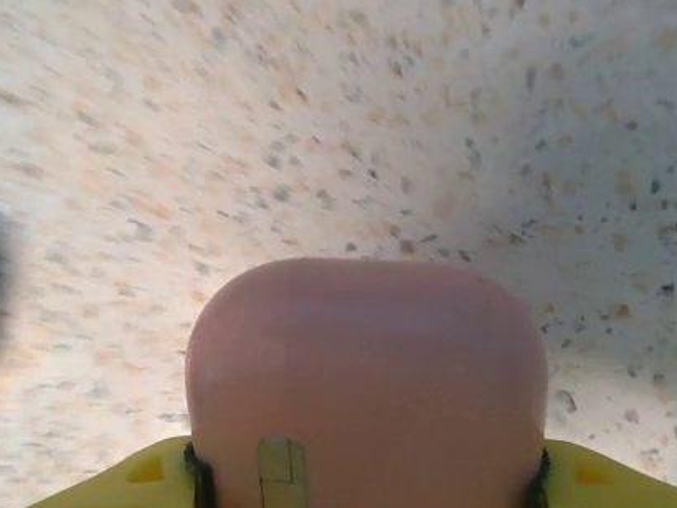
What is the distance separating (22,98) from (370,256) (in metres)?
0.097

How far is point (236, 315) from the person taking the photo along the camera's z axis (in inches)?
2.89

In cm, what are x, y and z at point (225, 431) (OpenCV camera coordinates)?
(-1.3, 2.0, 7.3)

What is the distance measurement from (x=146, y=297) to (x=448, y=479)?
101 mm

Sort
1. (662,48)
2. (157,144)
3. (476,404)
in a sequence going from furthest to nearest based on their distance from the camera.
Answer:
1. (157,144)
2. (662,48)
3. (476,404)

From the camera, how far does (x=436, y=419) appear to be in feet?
0.227

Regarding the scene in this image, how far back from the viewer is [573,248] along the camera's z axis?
11.6cm

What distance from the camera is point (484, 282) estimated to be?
74 mm

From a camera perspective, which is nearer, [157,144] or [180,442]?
[180,442]

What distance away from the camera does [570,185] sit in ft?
0.376

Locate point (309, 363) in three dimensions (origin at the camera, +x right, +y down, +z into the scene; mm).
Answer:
(-3, 12, 70)

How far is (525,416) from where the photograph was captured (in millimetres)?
70

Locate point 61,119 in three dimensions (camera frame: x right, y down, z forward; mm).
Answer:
(-66, -32, 156)

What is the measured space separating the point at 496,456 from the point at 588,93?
71 mm

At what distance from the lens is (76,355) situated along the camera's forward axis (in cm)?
16.3

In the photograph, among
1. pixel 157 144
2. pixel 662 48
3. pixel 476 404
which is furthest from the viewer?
pixel 157 144

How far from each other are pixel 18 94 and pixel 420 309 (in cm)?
13.3

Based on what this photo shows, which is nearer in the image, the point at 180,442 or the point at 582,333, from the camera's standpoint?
the point at 180,442

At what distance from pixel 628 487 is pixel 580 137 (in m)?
0.063

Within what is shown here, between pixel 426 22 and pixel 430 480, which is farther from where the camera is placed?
pixel 426 22

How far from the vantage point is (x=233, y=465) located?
7.4 centimetres

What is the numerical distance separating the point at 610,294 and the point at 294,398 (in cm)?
6.9

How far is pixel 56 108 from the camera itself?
0.513 feet
